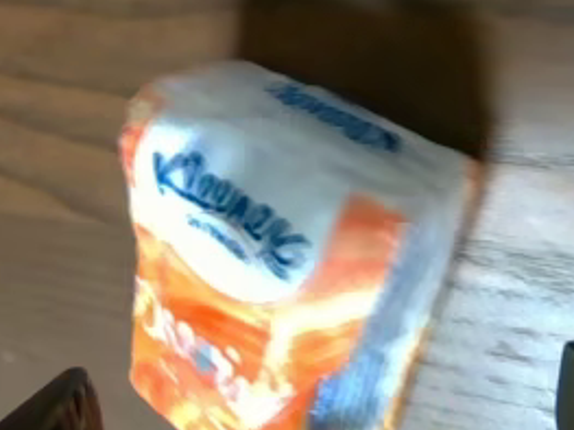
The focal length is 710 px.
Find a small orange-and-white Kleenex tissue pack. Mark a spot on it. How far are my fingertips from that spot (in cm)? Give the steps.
Where the fingertips would meet: at (306, 418), depth ≈ 9.5 cm
Small orange-and-white Kleenex tissue pack: at (302, 204), depth ≈ 10.1 cm
Forward = object depth − fingertip depth = 10.1 − 9.5 = 0.6 cm
Right of the fingertips ≈ -0.1 cm
Down from the fingertips ≈ -2.8 cm
Straight-line distance = √(forward² + right² + down²) = √(0.6² + (-0.1)² + (-2.8)²) = 2.9 cm
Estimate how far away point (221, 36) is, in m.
0.14
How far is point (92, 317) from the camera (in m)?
0.19
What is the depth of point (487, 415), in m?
0.14
